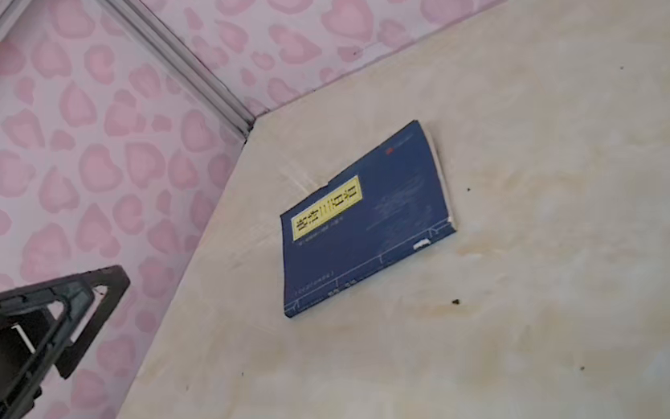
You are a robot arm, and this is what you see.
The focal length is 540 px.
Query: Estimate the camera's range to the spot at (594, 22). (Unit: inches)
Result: 20.8
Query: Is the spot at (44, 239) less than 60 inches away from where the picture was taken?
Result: Yes
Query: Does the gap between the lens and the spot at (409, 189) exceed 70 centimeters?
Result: No
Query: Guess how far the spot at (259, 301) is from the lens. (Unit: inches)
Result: 23.9
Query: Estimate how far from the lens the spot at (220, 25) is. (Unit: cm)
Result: 83.2
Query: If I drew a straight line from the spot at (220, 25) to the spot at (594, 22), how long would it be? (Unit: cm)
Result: 51.0
